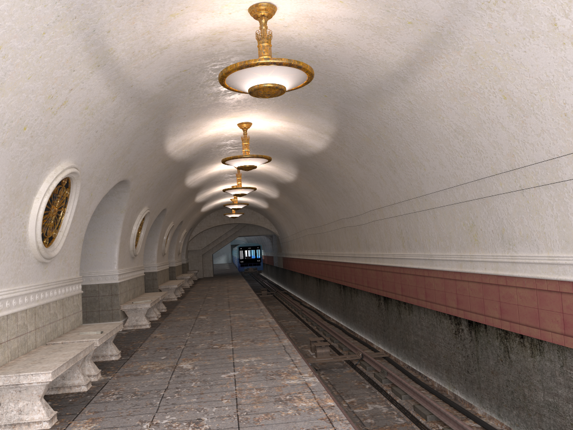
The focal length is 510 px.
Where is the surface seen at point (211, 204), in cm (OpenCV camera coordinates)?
(-359, -50, 2421)

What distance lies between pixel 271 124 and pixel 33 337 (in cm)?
613

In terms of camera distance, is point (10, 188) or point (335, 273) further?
point (335, 273)

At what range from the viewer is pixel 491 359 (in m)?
6.87

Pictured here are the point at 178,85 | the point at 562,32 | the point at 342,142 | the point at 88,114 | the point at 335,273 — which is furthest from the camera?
the point at 335,273

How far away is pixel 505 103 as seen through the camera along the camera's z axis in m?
5.15

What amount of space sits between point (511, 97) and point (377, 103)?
2454mm

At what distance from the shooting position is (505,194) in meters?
5.95

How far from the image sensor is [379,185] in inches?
387

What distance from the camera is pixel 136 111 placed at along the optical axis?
6888mm

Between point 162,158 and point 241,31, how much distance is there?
4.81 metres

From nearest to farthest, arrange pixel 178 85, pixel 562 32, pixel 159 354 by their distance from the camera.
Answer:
1. pixel 562 32
2. pixel 178 85
3. pixel 159 354

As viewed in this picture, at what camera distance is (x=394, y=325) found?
1078 centimetres

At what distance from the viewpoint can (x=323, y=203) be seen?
1491cm

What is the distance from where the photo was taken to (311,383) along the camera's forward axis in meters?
5.43

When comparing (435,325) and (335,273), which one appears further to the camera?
(335,273)

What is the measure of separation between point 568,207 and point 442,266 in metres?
3.16

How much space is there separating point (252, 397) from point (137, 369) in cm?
224

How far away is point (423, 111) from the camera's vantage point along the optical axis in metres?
6.56

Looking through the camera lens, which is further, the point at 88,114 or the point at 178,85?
the point at 178,85

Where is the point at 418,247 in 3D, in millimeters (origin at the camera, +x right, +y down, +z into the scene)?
(2324, 567, 8912)

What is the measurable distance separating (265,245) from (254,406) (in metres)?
36.2

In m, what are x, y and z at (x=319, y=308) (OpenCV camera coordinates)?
(1.27, 3.60, 19.54)
